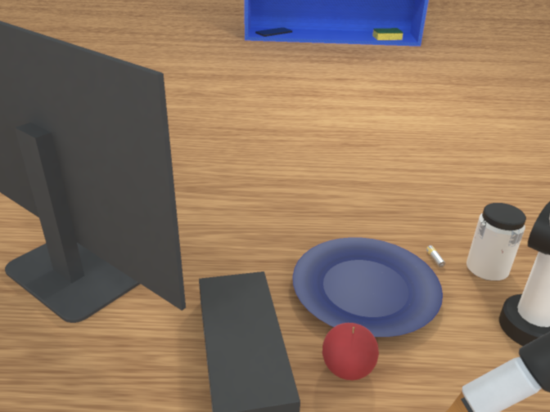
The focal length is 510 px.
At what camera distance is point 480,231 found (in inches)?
34.74

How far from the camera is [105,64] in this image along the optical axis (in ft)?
1.93

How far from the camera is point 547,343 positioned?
509 mm

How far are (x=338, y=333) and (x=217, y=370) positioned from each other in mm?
172

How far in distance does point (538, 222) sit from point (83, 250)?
76.0 centimetres

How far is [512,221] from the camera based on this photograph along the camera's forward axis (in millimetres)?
850

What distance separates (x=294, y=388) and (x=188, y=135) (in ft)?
2.96

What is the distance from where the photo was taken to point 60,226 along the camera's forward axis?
0.81 meters

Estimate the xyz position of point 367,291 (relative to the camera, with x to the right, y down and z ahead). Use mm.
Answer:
(160, 147, 876)

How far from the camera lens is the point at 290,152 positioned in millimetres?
1324

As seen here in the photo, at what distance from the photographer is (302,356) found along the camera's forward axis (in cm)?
75.9

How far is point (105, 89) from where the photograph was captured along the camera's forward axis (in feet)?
2.00

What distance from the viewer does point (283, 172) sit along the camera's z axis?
1235mm

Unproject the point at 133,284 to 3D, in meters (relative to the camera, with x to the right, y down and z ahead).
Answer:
(-0.240, 0.134, 0.870)

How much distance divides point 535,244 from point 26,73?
754 millimetres

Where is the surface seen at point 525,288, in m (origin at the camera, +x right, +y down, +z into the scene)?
(0.384, 0.127, 0.779)
